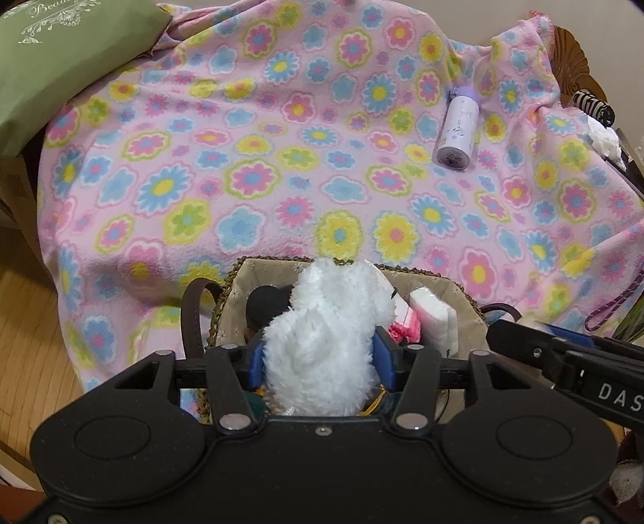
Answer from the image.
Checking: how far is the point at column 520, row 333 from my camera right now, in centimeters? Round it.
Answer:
12 centimeters, roughly.
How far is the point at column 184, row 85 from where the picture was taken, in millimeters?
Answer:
I'd estimate 428 millimeters.
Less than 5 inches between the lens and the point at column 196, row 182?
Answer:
No.
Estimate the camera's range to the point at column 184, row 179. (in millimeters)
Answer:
Maybe 316 millimeters.
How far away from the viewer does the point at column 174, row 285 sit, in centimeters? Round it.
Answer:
Close to 27 centimeters.
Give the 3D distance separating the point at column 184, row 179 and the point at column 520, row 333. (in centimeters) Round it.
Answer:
Just about 35 centimeters.
